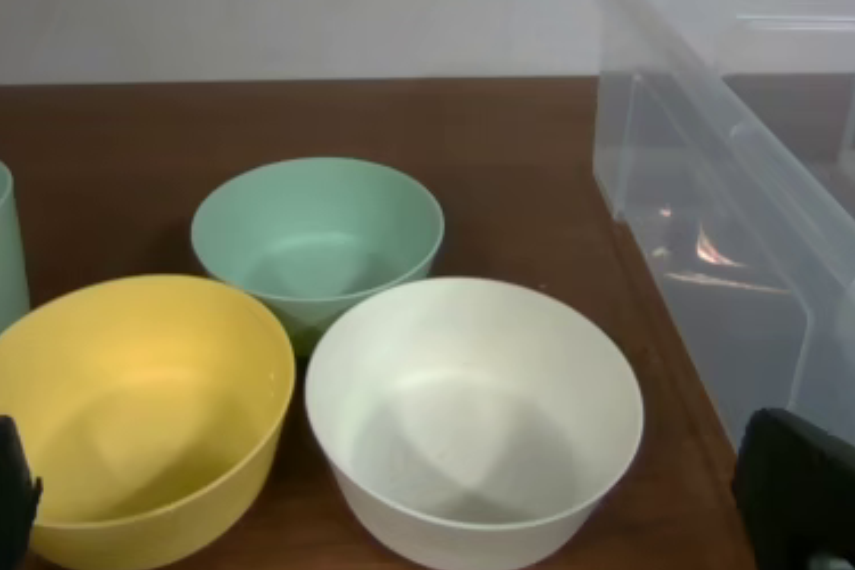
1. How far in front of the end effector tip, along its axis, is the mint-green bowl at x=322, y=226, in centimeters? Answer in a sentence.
The forward distance from the fingertips along the approach axis to the mint-green bowl at x=322, y=226 is 29.4 centimeters.
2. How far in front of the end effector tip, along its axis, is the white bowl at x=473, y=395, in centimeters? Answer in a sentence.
The forward distance from the fingertips along the approach axis to the white bowl at x=473, y=395 is 17.7 centimeters.
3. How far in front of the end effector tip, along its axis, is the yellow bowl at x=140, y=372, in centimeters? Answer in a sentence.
The forward distance from the fingertips along the approach axis to the yellow bowl at x=140, y=372 is 18.3 centimeters.
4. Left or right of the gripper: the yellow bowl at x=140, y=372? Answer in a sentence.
The yellow bowl at x=140, y=372 lies to the gripper's left.
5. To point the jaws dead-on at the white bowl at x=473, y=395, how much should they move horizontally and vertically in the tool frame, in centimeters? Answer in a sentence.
To center the white bowl at x=473, y=395 on the tool axis, the gripper moves 3.5 centimeters right and 14.7 centimeters down.
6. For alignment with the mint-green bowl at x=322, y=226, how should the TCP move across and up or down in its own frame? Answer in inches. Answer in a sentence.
In the tool frame, pointing the fingers straight at the mint-green bowl at x=322, y=226 calls for a shift of 1.5 inches left and 5.1 inches down.
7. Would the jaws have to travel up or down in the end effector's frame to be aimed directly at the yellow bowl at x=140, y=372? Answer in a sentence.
To aim directly at the yellow bowl at x=140, y=372, the end effector must shift, in its own frame, down.
